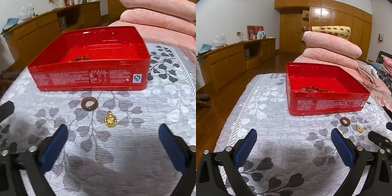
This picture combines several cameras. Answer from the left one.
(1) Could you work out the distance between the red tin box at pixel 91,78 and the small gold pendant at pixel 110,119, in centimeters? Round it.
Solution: 8 cm.
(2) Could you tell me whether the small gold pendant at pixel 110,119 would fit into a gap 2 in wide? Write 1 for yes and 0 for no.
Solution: 1
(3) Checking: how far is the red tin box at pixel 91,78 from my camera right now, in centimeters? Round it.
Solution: 20 cm.
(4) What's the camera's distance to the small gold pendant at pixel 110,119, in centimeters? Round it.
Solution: 18 cm.
